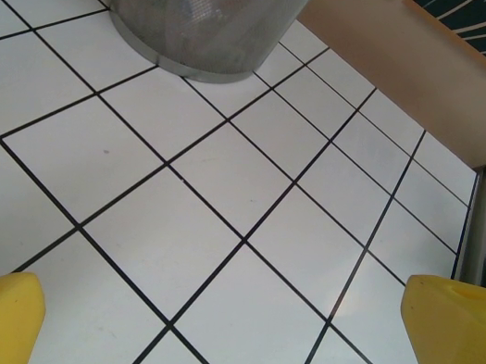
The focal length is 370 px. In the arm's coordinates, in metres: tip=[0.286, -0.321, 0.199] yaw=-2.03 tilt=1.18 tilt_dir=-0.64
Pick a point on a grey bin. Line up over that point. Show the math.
Grey bin: at (205, 4)
Going straight down, the gripper lands: below the picture
Offset right in the picture ~ 0.018 m
Offset up in the picture ~ 0.289 m
Picture right, in the arm's axes = (cos(yaw), sin(yaw)) = (cos(-2.03), sin(-2.03)) = (-0.443, -0.896)
Picture up, in the arm's axes = (-sin(yaw), cos(yaw)) = (0.896, -0.443)
Move = offset right * picture right + offset up * picture up = 0.018 * (-0.443, -0.896) + 0.289 * (0.896, -0.443) = (0.251, -0.144) m
Target = tip + move = (0.286, -0.321) + (0.251, -0.144) = (0.537, -0.465) m
Distance to move = sqrt(0.251**2 + (-0.144)**2) = 0.289 m
Already lined up (within 0.02 m)? 0.289 >= 0.02, so no
